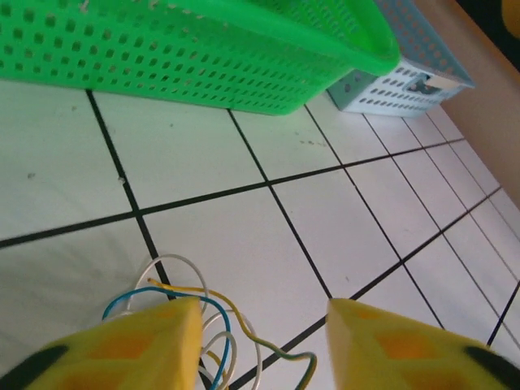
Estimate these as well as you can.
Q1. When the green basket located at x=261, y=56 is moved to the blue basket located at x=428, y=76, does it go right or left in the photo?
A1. right

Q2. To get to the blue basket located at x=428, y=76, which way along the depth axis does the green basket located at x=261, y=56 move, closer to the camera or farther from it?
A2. farther

